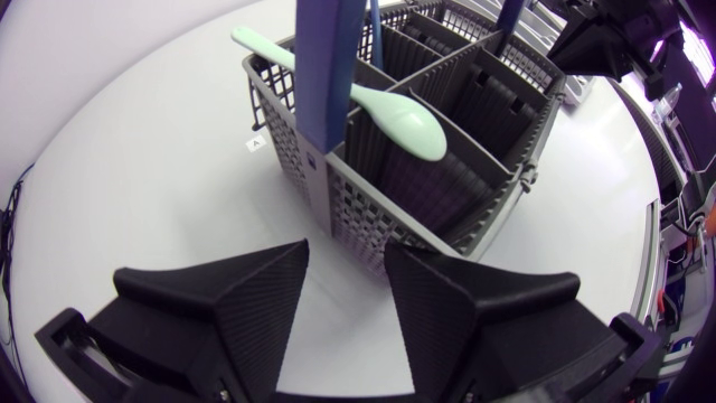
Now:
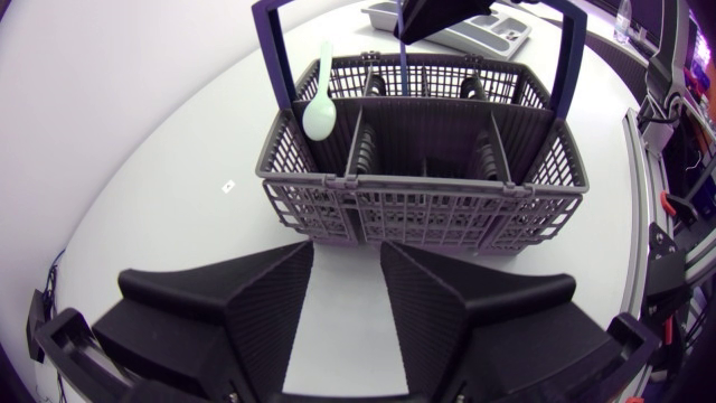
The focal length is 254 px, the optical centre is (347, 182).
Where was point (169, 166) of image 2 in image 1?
[175, 91]
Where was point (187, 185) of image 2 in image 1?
[194, 124]
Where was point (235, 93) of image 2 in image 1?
[279, 25]
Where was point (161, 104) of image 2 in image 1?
[183, 15]
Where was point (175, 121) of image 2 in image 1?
[194, 38]
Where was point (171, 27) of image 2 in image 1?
out of view
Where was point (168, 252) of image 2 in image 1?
[152, 213]
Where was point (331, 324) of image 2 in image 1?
[375, 365]
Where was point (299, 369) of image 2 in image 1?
out of view
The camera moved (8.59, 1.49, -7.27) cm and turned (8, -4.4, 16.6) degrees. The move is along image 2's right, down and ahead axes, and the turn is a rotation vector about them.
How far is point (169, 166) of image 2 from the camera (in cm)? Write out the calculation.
Match in image 1: (175, 91)
Lens distortion: too large to triangulate
Depth ~ 37.9 cm
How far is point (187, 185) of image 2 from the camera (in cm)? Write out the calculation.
Match in image 1: (194, 124)
Lens distortion: too large to triangulate
Depth ~ 33.9 cm
